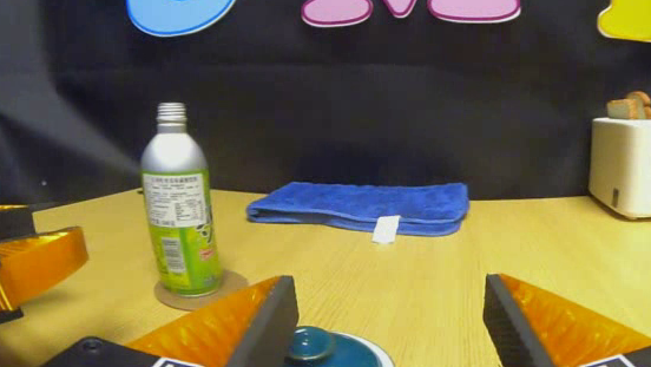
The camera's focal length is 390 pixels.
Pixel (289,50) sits 66 cm from the camera.
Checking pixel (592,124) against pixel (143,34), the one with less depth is pixel (592,124).
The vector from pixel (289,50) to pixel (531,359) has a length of 68 cm.
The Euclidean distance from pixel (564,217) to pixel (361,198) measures 36 cm.
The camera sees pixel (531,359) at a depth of 8 cm.
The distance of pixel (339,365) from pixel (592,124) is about 68 cm.
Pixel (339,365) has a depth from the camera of 17 cm.
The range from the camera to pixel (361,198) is 69 cm.
